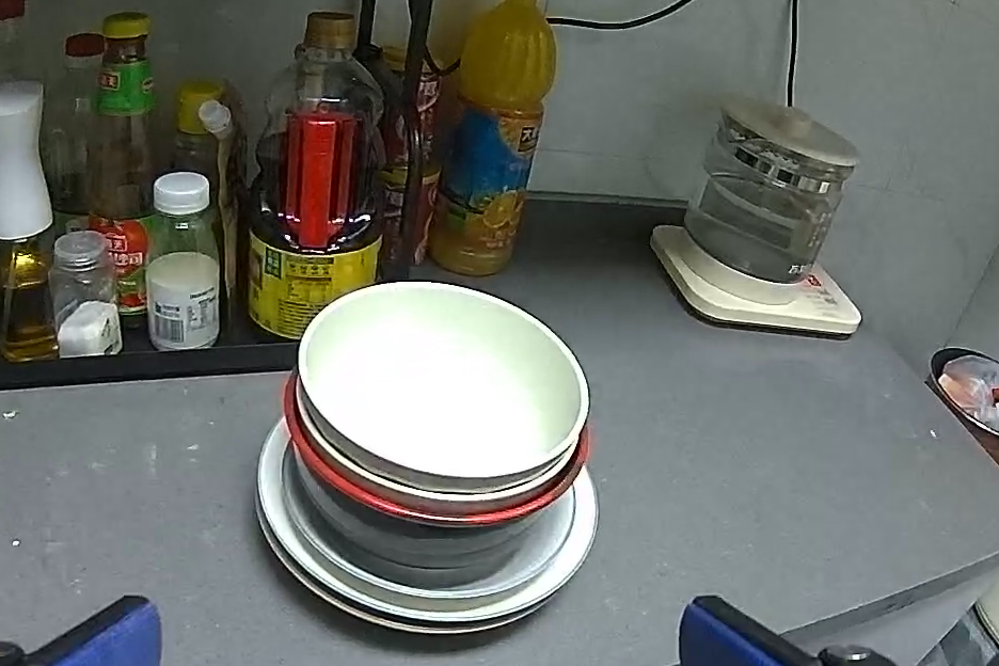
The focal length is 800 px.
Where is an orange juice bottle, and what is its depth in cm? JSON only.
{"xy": [505, 79], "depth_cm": 59.8}
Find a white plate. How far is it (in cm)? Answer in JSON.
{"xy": [380, 599], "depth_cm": 39.6}
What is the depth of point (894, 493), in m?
0.576
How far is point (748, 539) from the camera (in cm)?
51.5
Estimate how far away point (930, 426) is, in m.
0.664
